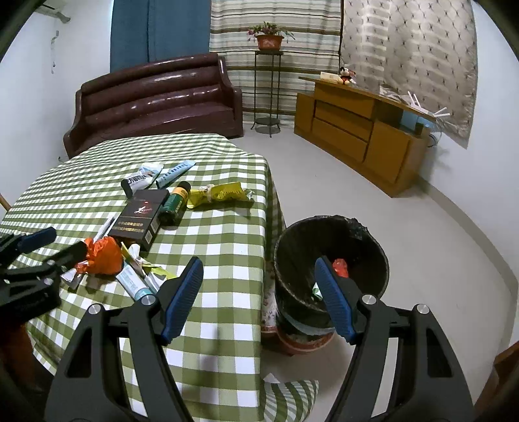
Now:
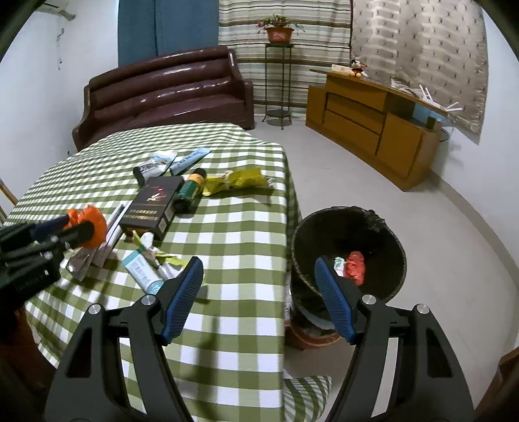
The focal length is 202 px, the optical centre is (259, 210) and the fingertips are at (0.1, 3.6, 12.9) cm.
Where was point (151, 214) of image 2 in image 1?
[138, 226]
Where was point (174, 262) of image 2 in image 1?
[159, 272]
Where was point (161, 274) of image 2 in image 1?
[147, 283]
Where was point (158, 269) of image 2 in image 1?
[145, 279]
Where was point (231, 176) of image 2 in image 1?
[213, 190]
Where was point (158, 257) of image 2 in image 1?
[144, 267]
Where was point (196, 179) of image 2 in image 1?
[180, 193]
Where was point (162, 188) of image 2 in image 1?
[148, 201]
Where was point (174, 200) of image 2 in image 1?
[159, 213]
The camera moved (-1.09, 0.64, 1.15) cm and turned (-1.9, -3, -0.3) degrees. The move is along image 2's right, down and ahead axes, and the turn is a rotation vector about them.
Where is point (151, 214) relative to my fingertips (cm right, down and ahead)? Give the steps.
Match in image 1: (138, 226)
Lens distortion: too large to triangulate
Depth by eye: about 18.5 cm
Right of the camera: about -11.1 cm
Down from the camera: about 0.4 cm
Offset = (right, down, depth) - fingertips = (-11.1, 0.4, 18.5) - (0.1, 3.6, 12.9) = (-11.2, -3.2, 5.6) cm
Is that point where the fingertips would close? no
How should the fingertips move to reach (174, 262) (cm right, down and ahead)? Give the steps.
Match in image 1: (159, 272)
Lens distortion: too large to triangulate
Depth by eye: about 14.4 cm
Right of the camera: about -6.7 cm
Down from the camera: about 4.1 cm
Offset = (right, down, depth) - fingertips = (-6.7, 4.1, 14.4) - (0.1, 3.6, 12.9) = (-6.8, 0.5, 1.5) cm
Is that point where the fingertips would close? no
